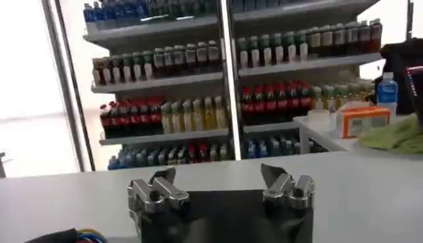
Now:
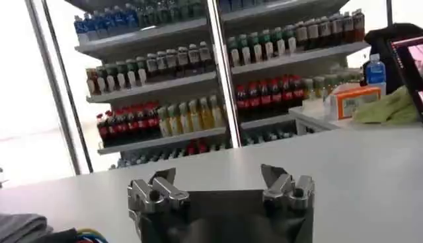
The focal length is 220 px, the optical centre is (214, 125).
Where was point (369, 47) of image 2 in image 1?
[384, 59]
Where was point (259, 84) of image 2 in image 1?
[265, 89]
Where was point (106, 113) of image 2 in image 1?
[110, 104]
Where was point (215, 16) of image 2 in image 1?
[226, 16]
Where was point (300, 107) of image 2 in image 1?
[305, 118]
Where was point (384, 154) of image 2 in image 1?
[386, 191]
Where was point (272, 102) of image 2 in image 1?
[277, 108]
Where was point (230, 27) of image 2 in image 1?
[241, 27]
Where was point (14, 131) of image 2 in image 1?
[20, 112]
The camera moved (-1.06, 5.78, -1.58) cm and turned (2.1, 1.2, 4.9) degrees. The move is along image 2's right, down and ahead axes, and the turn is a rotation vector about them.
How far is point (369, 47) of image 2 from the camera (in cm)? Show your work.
Same point in image 1: (384, 59)
Lens distortion: small
Corrected for the turn = (384, 59) rotated by (-2.1, -1.2, -4.9) degrees = (369, 55)
Parallax in y = 55 - 47 = 8 px, too small to triangulate
Estimated depth ≈ 139.4 cm
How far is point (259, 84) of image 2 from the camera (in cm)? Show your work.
Same point in image 1: (265, 89)
Lens distortion: small
Corrected for the turn = (265, 89) rotated by (-2.1, -1.2, -4.9) degrees = (257, 93)
Parallax in y = 93 - 84 = 9 px, too small to triangulate
Estimated depth ≈ 142.1 cm
